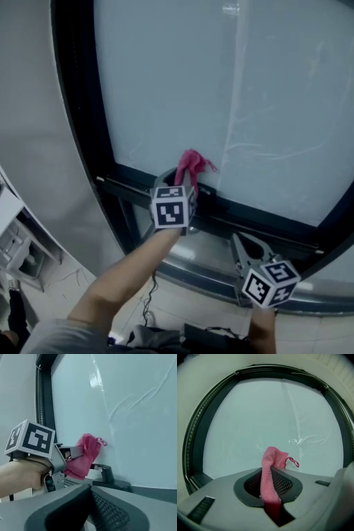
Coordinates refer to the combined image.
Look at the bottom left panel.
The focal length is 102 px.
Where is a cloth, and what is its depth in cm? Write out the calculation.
Pixel: (85, 447)
Edge pixels: (71, 476), (95, 437)
Apparent size = √((95 − 71)² + (476 − 437)²) = 46 px
True size ≈ 13.4 cm
Distance from the camera = focal length × true size ÷ apparent size = 102 × 13.4 ÷ 46 = 29.7 cm
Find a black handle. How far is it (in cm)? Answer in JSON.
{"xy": [109, 474], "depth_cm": 25.0}
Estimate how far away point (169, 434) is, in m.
0.169
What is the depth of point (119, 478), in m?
0.262
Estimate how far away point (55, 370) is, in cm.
58.7
